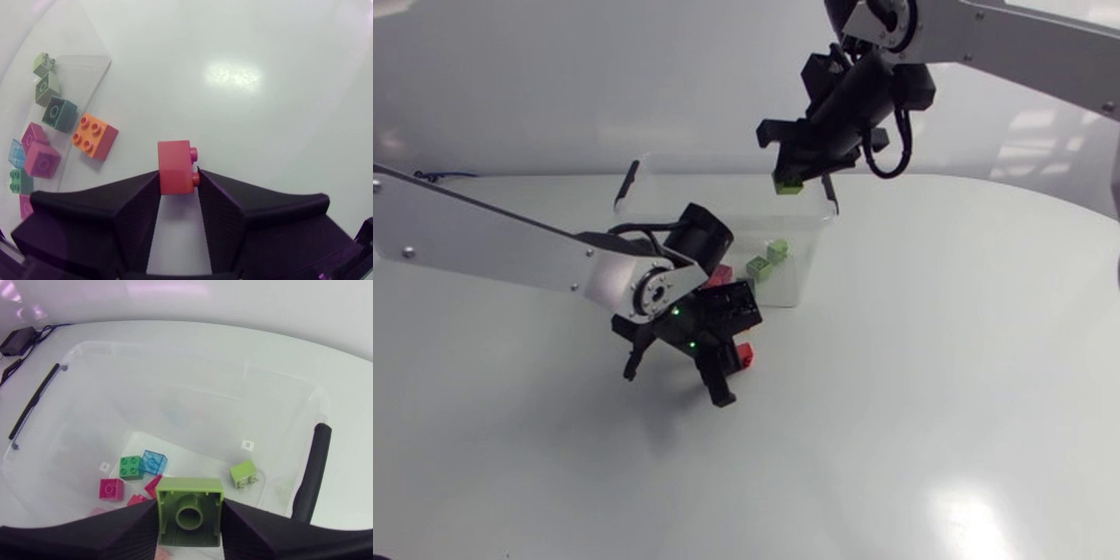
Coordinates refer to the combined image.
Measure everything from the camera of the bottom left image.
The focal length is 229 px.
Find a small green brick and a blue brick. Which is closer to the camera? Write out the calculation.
Small green brick: at (244, 472), depth ≈ 27.8 cm
Blue brick: at (151, 463), depth ≈ 33.4 cm
Depths: 27.8 < 33.4
Answer: small green brick
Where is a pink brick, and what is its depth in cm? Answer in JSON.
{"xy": [110, 488], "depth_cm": 32.1}
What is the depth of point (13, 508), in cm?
37.1
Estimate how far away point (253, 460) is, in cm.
29.3
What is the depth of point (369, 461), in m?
0.275
